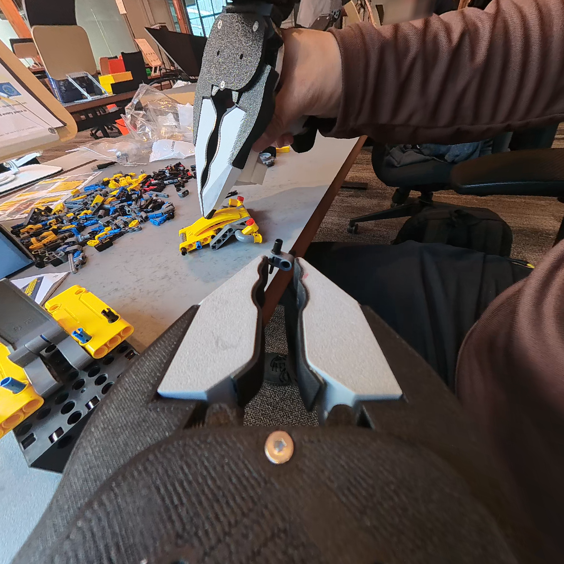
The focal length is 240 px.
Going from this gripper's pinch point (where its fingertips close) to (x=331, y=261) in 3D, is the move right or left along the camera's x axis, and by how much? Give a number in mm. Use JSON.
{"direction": "right", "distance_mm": 71}

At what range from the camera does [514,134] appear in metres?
0.704

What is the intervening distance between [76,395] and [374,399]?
0.143m

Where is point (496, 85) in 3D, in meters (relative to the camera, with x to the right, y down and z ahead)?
(0.203, -0.186, 0.224)

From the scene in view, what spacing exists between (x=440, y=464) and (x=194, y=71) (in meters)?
1.203

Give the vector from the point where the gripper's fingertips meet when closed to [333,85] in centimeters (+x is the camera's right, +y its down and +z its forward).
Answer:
(4.7, -16.4, 6.3)

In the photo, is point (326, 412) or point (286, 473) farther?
point (326, 412)

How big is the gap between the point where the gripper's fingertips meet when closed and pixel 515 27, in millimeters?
291

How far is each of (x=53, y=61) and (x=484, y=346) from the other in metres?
2.391

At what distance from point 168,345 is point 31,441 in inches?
3.91

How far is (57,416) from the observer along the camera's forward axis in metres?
0.113

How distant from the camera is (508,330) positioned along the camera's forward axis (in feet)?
0.561

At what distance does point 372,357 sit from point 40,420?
0.509ft

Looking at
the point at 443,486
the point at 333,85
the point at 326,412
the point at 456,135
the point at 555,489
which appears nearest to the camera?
the point at 443,486

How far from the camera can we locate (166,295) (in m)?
0.202

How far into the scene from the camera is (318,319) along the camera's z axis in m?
0.088

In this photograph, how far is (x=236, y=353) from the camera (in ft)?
0.246

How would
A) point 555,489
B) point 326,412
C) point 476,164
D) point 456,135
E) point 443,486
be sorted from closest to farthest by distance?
1. point 443,486
2. point 326,412
3. point 555,489
4. point 456,135
5. point 476,164

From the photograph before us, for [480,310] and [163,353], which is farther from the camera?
[480,310]

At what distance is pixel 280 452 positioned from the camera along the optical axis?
0.176ft

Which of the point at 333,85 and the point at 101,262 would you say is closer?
the point at 333,85

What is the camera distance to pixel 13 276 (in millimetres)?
248

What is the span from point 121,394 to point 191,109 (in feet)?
2.092

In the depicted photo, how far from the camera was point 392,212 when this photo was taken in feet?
3.956

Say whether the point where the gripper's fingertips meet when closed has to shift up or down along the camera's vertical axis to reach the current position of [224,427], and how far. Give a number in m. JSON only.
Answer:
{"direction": "down", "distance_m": 0.048}

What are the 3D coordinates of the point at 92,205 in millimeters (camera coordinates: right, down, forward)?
(-273, -110, 340)

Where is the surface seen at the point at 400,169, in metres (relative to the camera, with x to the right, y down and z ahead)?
(0.445, -0.424, 0.890)
